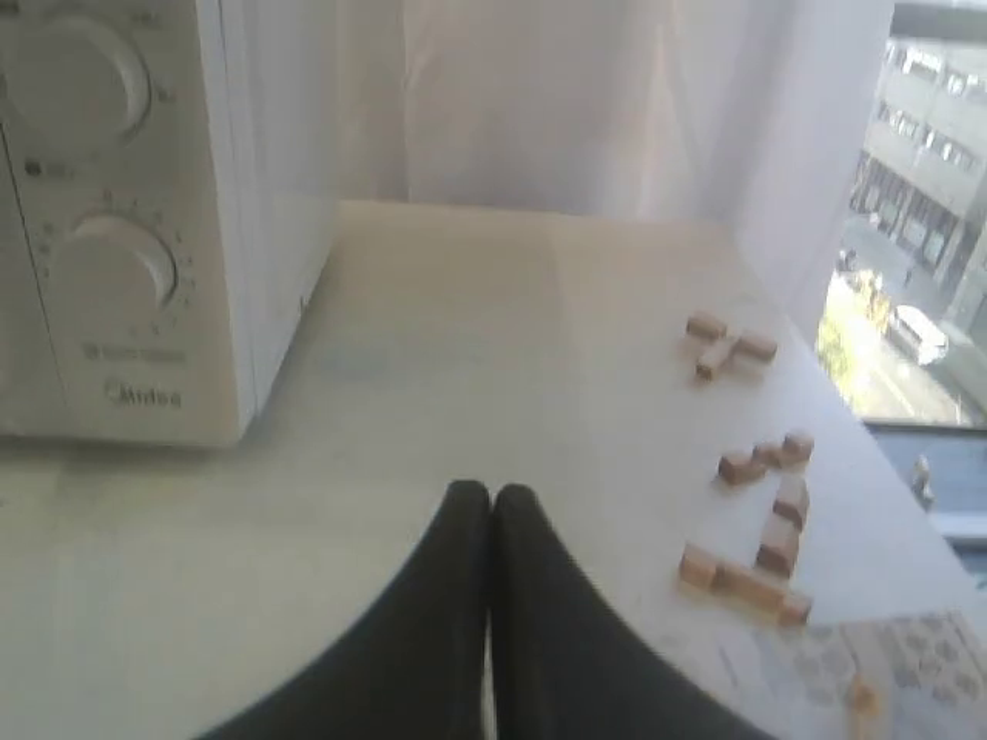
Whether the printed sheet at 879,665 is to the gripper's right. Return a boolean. True
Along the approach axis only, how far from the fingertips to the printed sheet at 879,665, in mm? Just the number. 146
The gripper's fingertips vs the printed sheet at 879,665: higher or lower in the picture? Higher
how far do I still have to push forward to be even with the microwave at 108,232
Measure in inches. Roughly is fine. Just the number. 8
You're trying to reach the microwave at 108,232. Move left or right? left
